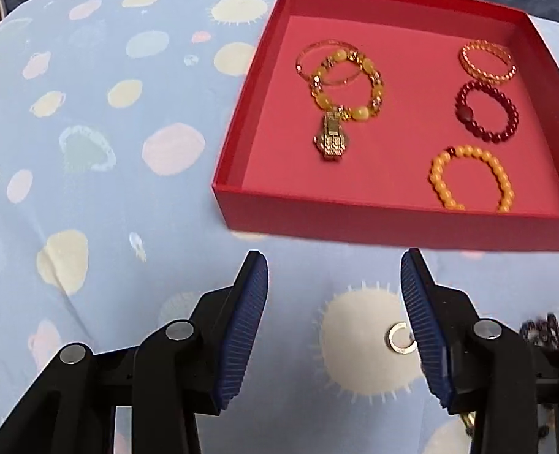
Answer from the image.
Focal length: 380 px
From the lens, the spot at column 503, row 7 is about 270 mm away.
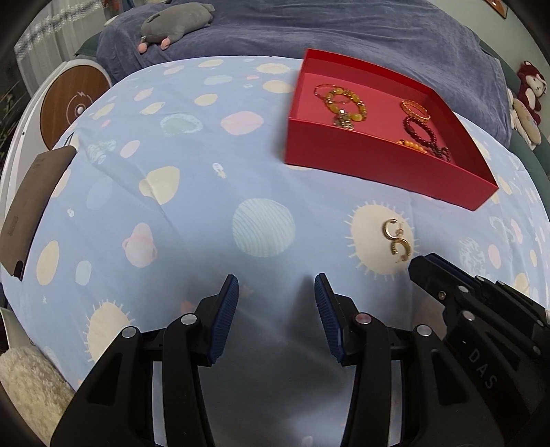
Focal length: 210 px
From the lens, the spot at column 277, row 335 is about 119 mm away.
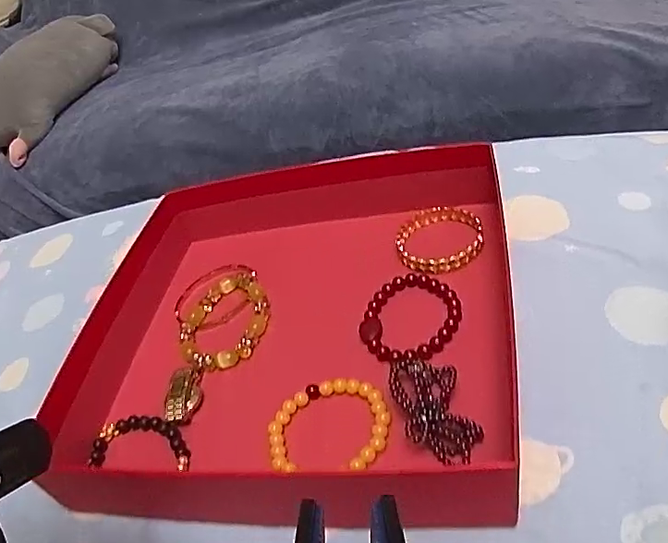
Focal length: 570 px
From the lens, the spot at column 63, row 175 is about 1008 mm away.
